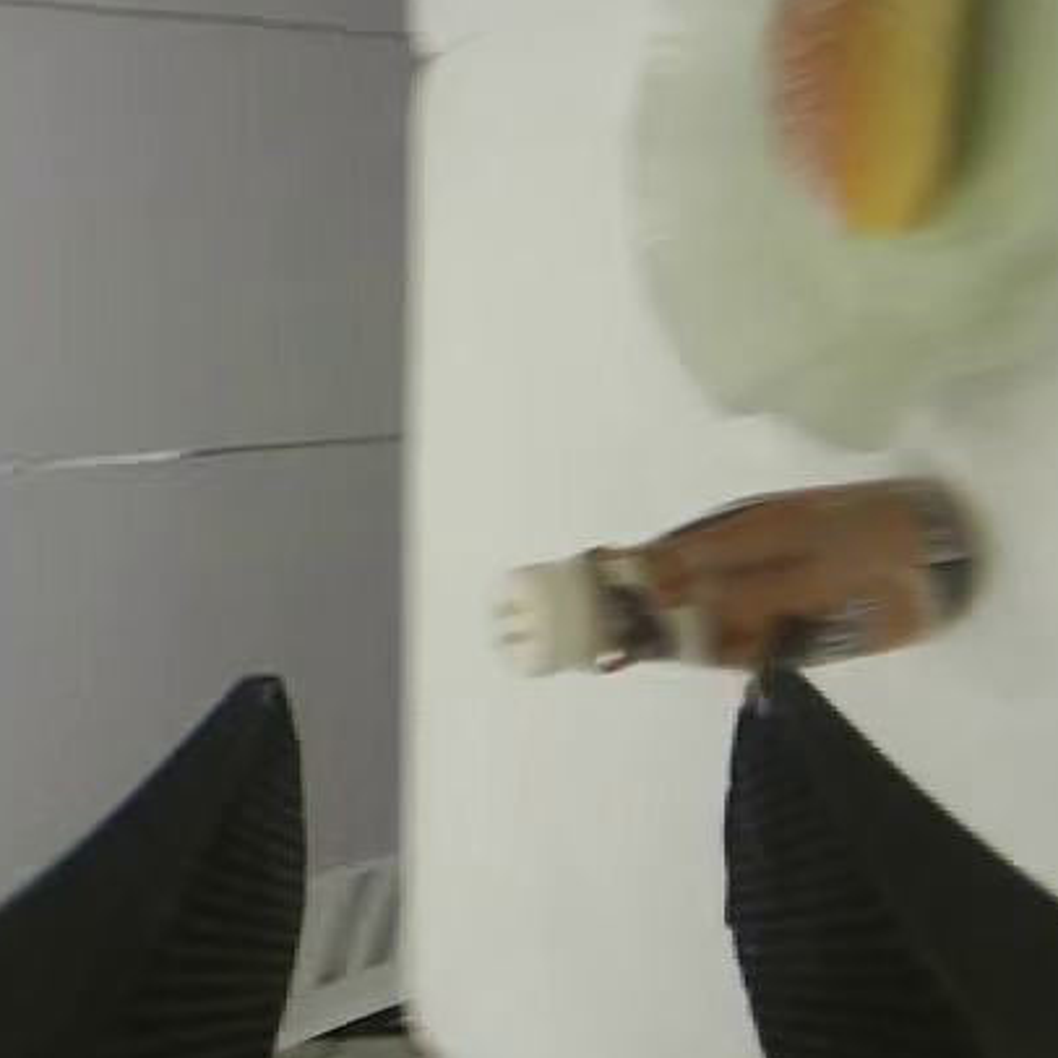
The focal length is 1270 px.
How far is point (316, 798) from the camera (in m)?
1.369
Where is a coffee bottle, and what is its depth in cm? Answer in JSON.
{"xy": [775, 598], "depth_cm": 39.1}
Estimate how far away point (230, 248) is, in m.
1.212
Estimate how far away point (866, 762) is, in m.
0.098
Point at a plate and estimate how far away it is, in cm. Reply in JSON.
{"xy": [905, 256], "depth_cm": 43.5}
